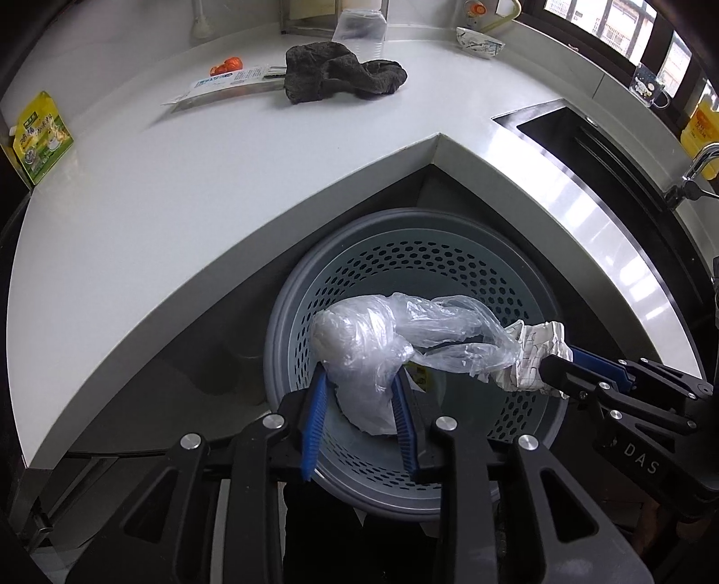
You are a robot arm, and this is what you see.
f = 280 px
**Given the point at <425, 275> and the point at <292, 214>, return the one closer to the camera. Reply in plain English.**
The point at <292, 214> sits closer.

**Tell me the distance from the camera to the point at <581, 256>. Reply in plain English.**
I'd say 16.5 centimetres.

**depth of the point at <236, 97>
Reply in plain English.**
It's 22.5 centimetres away.

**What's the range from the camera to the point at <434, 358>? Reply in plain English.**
About 13.9 centimetres.

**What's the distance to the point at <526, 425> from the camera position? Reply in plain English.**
Somewhere near 20.3 centimetres.

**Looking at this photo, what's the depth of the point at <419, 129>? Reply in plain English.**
20.0 centimetres.

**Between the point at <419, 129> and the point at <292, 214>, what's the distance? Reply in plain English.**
Approximately 13.8 centimetres.

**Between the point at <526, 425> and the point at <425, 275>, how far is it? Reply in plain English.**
Straight line: 20.2 centimetres.

